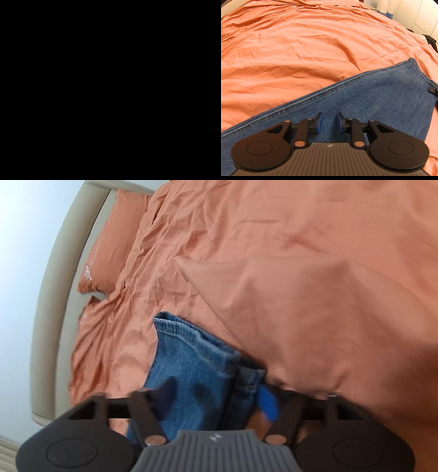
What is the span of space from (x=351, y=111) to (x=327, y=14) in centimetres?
48.4

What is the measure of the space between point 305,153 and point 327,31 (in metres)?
0.33

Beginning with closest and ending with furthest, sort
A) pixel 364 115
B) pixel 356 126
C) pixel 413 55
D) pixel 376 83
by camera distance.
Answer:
1. pixel 356 126
2. pixel 364 115
3. pixel 376 83
4. pixel 413 55

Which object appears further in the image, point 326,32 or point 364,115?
point 326,32

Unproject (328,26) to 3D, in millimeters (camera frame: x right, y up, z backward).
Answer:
(-6, 233, -311)

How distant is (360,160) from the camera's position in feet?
0.15

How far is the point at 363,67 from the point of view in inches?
8.24

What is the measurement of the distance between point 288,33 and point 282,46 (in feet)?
0.28

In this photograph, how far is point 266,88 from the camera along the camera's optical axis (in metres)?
0.17

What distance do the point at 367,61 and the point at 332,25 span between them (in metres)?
0.21

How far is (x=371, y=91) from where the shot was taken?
17.0cm

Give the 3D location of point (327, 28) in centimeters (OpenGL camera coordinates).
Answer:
(-1.1, 21.8, -30.2)

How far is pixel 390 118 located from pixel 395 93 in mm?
59

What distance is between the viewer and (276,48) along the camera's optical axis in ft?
0.77

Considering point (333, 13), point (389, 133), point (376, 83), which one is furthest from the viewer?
point (333, 13)

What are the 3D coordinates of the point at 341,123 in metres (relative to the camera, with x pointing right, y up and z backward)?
(0.012, -0.035, -0.105)

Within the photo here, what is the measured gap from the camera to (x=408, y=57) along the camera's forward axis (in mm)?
260

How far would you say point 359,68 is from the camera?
0.21m

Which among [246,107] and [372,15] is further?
[372,15]

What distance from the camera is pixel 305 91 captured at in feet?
0.58

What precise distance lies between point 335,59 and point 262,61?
178 mm

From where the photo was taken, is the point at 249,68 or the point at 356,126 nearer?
the point at 356,126

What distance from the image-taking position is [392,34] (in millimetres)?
332
